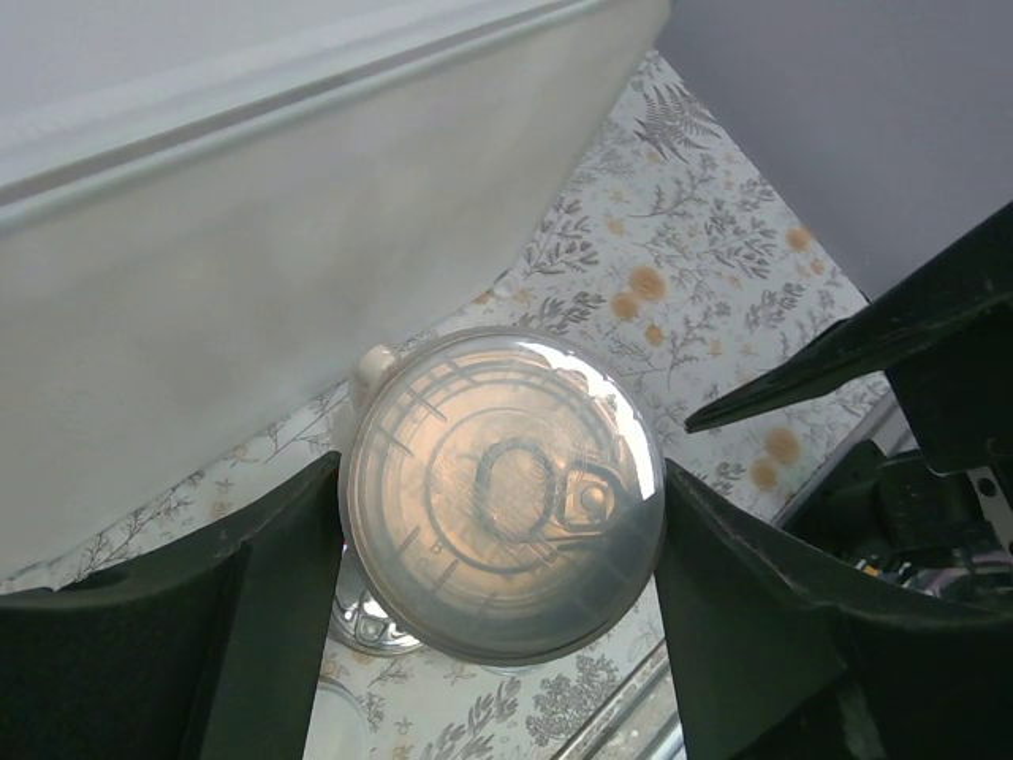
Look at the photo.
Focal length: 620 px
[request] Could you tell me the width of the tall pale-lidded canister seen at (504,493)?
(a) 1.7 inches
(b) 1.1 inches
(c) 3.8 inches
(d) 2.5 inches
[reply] d
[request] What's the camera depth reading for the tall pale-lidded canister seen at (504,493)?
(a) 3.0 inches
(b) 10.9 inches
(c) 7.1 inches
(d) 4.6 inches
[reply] d
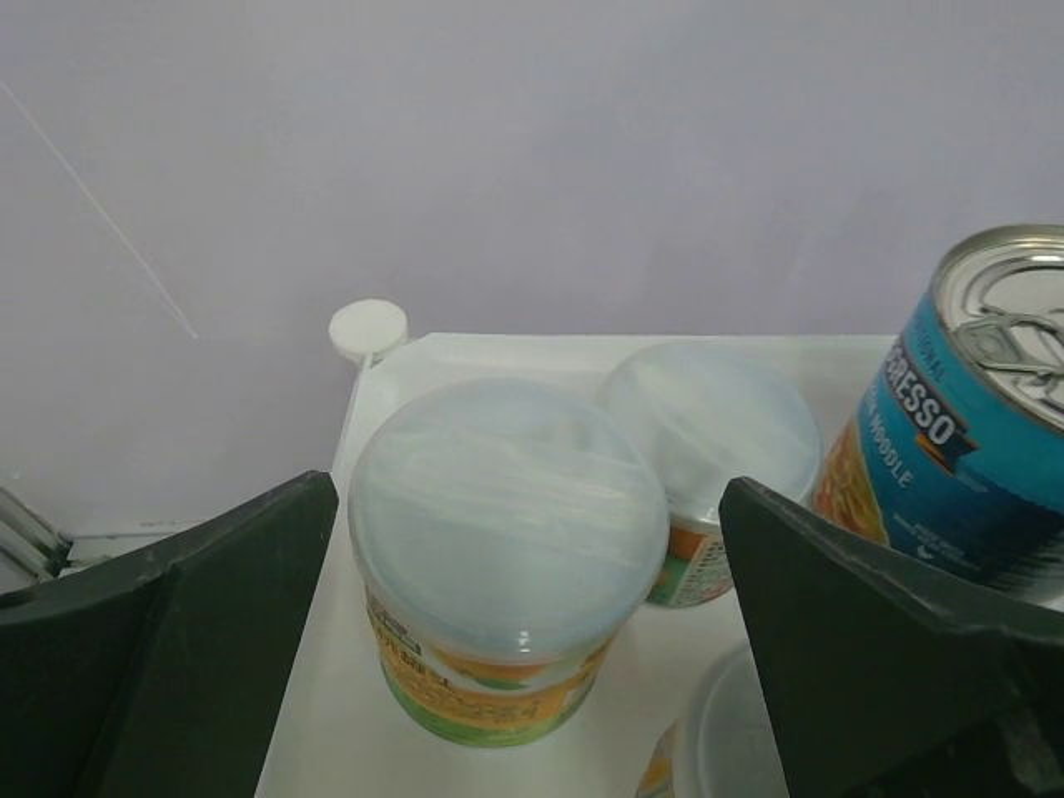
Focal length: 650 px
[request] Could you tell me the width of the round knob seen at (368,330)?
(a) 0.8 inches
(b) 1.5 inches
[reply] b
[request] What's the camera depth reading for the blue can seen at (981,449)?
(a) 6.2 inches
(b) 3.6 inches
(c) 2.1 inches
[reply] a
